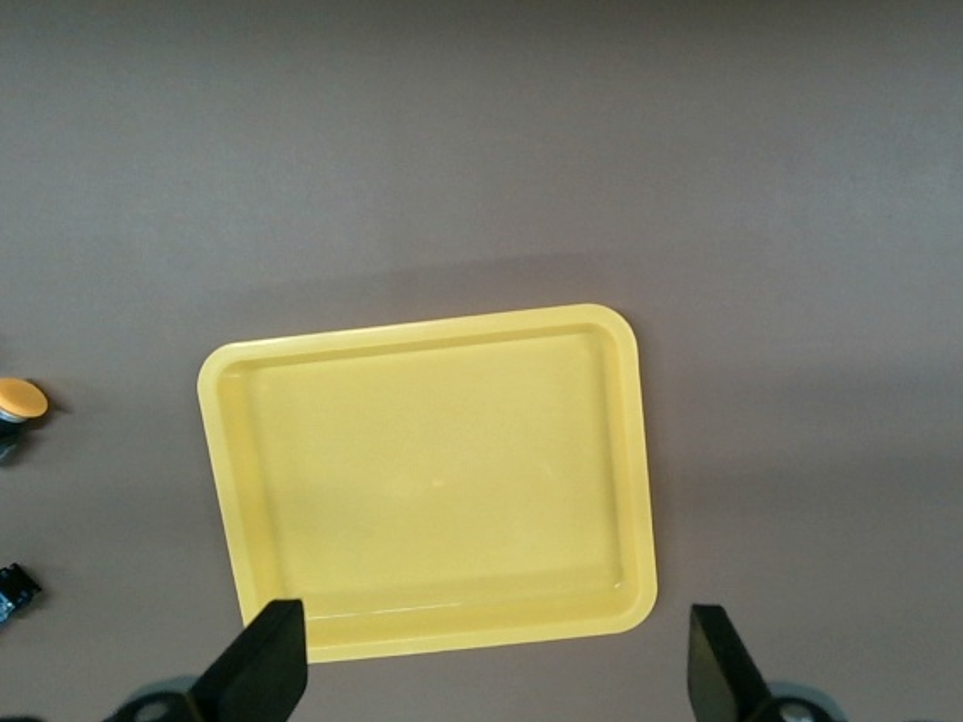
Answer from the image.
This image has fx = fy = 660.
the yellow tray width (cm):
33.1
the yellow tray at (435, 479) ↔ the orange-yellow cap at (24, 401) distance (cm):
32.2
